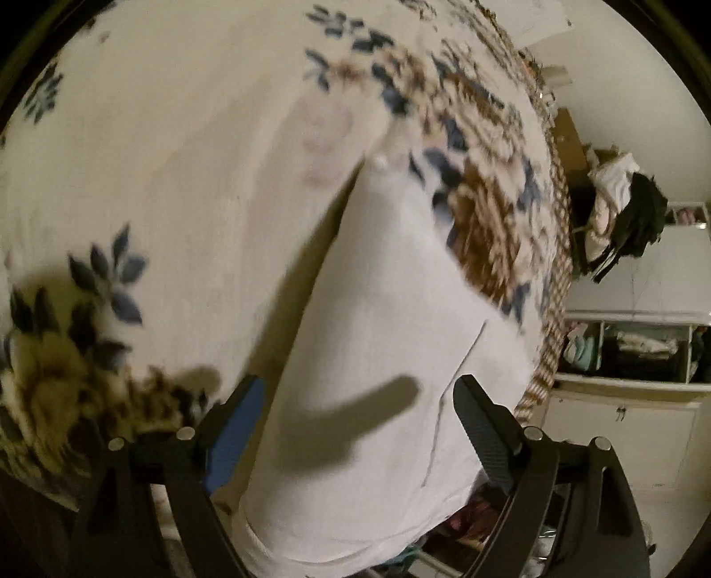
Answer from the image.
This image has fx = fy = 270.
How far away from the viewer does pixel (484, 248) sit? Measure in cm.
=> That's 23 cm.
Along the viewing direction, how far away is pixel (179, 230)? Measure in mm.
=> The camera is 103 mm from pixel (179, 230).
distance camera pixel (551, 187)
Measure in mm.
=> Roughly 411 mm.
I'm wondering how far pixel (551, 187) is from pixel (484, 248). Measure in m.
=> Roughly 0.37 m.
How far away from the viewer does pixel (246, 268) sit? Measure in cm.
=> About 12 cm from the camera.
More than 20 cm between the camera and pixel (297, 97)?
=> no
